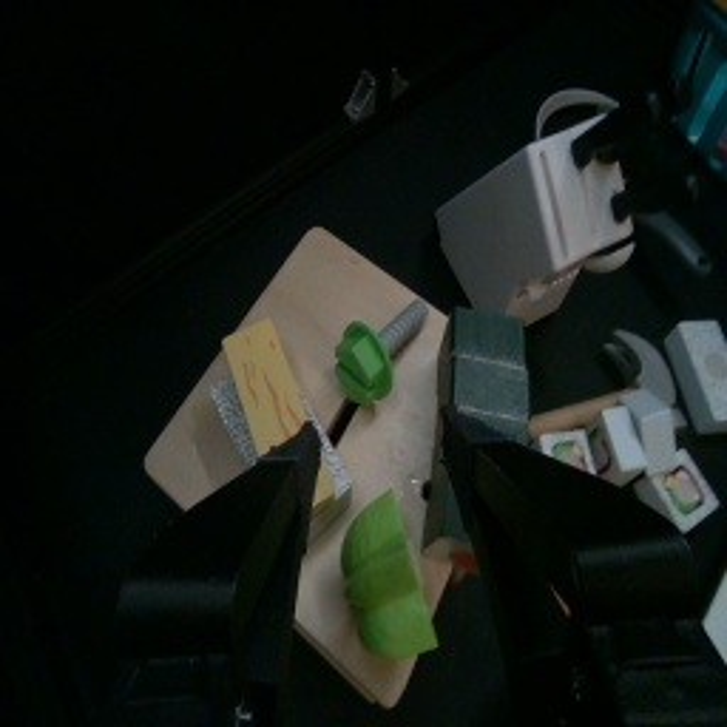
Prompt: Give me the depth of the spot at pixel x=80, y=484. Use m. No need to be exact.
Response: It's 0.32m away.

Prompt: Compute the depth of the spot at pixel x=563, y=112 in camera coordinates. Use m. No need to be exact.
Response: Looks like 0.49m.

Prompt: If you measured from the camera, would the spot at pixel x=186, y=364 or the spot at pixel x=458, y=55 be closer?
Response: The spot at pixel x=186, y=364 is in front.

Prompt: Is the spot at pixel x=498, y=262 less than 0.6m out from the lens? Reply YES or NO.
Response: YES

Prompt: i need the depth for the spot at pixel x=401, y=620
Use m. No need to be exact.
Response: The depth is 0.17m.

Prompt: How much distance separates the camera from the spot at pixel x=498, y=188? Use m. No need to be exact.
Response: It's roughly 0.32m from the lens.

